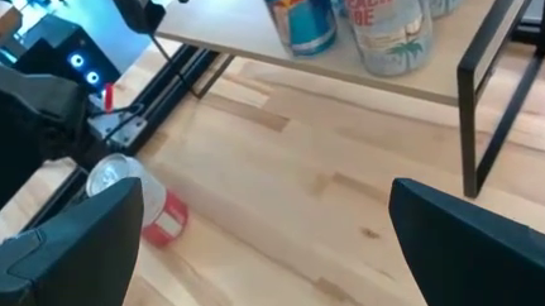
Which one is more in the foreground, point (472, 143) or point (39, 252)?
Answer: point (39, 252)
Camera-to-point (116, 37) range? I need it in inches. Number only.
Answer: 100.0
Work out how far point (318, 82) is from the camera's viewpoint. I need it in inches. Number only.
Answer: 22.3
